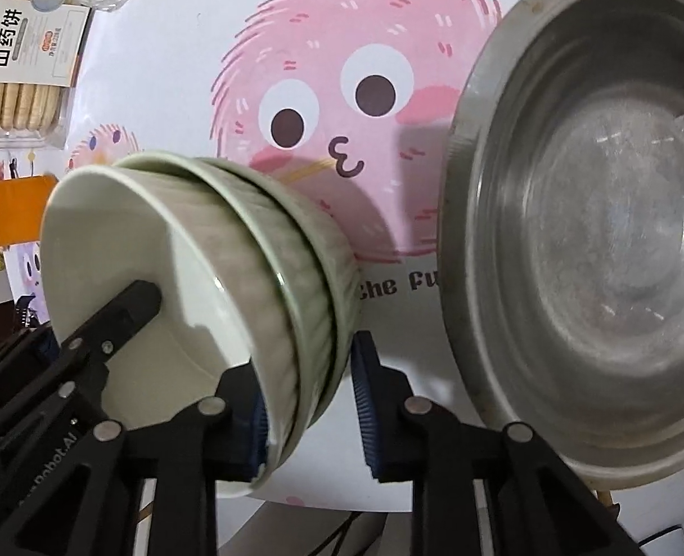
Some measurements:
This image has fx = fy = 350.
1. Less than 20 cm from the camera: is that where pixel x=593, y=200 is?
yes
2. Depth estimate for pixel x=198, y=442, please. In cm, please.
6.3 cm
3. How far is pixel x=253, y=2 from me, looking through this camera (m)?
0.143 m
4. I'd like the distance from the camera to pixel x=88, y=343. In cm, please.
10.5 cm
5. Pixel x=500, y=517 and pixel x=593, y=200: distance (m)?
0.126 m
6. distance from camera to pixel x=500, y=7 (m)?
0.107 m
